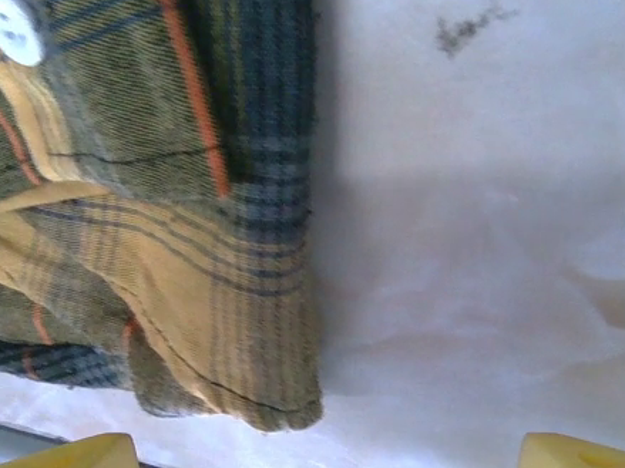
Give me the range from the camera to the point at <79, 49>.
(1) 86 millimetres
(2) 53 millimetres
1
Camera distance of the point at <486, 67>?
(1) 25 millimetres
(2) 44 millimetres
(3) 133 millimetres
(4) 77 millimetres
4
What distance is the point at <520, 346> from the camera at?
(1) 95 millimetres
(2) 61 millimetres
1
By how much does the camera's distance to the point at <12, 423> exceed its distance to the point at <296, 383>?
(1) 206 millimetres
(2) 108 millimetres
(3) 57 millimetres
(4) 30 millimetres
2
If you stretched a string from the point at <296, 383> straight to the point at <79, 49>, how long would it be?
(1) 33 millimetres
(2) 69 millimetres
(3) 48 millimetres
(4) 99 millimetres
2
